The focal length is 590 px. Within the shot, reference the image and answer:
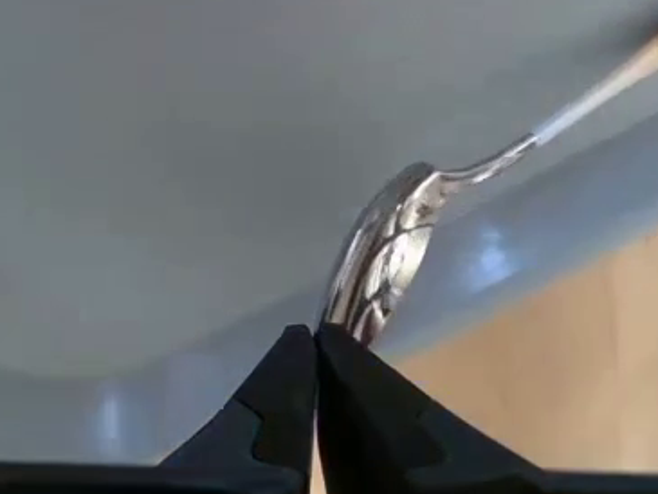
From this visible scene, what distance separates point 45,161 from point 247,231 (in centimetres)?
5.1

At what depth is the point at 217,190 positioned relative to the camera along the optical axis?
0.14 m

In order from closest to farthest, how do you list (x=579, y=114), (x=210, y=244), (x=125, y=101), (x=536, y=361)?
(x=125, y=101), (x=210, y=244), (x=579, y=114), (x=536, y=361)

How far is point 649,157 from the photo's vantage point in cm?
18.4

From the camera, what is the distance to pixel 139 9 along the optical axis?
114 millimetres

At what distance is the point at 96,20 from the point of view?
0.366 ft

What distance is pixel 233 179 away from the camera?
0.455 ft

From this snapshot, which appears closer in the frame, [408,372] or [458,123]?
[458,123]

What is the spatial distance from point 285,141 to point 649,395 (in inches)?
8.11

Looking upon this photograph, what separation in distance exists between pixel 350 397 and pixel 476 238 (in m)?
0.11

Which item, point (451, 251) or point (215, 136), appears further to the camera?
point (451, 251)

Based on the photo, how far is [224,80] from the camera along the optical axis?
127 millimetres

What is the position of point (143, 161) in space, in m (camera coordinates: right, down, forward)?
(-0.042, -0.019, 0.128)

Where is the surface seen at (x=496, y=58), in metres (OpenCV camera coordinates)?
(0.041, -0.047, 0.153)

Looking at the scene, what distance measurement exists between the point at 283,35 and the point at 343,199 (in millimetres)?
44

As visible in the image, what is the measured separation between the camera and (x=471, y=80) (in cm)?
15.2

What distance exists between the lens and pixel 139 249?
5.41 inches

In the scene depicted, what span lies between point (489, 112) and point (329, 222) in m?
0.05

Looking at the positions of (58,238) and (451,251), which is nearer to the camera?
(58,238)

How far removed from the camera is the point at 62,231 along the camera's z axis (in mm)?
128

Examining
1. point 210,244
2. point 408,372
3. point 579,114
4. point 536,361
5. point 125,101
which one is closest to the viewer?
point 125,101

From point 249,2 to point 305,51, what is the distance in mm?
17

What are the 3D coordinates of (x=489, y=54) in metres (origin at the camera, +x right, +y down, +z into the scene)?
(0.039, -0.048, 0.151)
